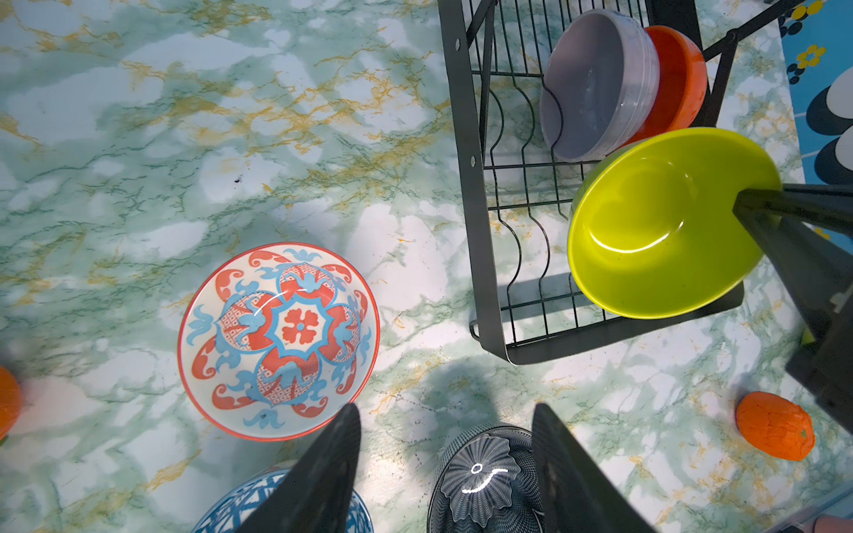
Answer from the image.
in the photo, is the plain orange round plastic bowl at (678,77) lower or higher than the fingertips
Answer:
Higher
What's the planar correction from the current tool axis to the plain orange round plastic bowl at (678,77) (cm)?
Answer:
Right by 20.7 cm and up by 9.7 cm
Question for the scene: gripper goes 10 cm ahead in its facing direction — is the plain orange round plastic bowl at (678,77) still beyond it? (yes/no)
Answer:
Yes
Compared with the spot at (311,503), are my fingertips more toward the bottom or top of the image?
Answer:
Top
